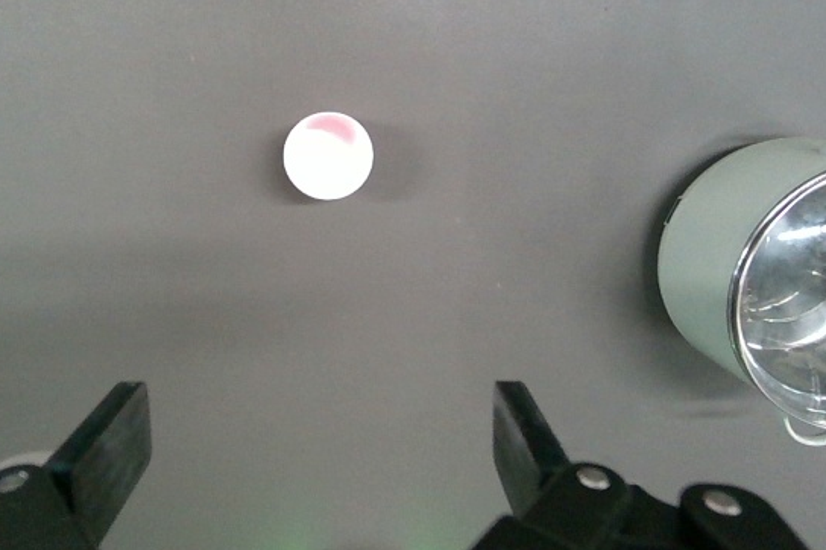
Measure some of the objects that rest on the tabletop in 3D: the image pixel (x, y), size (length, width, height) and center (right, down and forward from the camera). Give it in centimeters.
white round object: [328, 155]; [8.3, 8.0, 2.8]; [-8.1, -11.5, 55.5] cm

